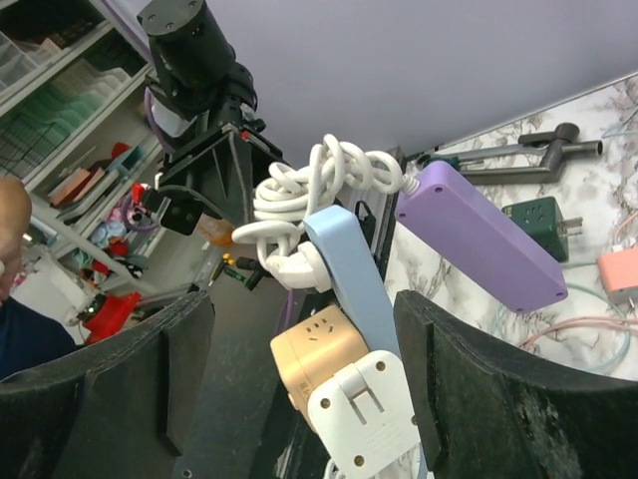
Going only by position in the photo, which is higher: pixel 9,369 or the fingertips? the fingertips
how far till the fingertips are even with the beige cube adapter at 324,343 3.1 centimetres
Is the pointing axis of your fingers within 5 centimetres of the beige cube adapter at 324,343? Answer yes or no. no
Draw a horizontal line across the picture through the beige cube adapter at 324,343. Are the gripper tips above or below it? above
